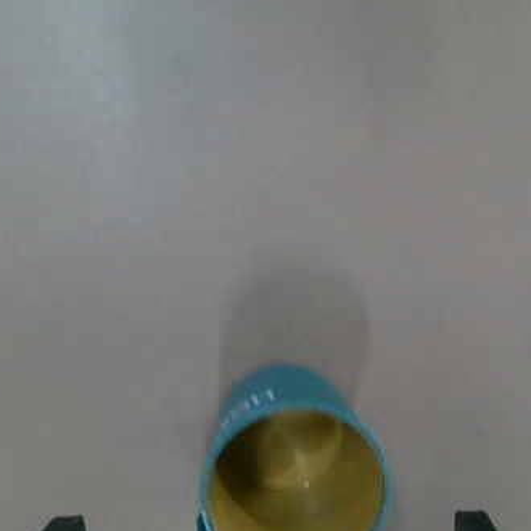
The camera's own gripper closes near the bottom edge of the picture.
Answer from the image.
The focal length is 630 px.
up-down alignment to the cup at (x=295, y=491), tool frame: down 7 centimetres
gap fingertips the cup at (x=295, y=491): 19 centimetres
